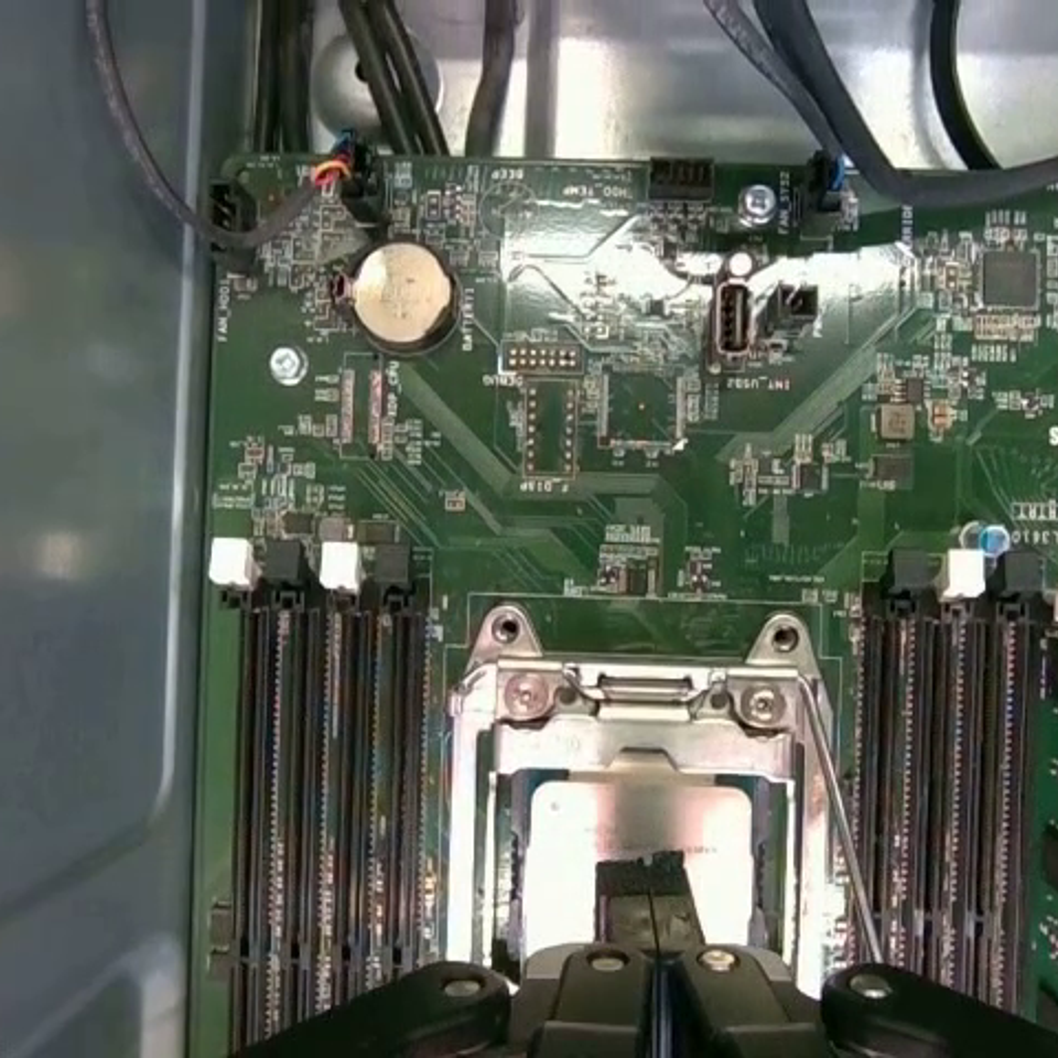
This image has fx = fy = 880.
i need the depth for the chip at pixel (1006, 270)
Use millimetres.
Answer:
176 millimeters
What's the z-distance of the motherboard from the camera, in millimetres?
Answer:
177 millimeters
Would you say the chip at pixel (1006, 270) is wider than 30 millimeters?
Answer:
no
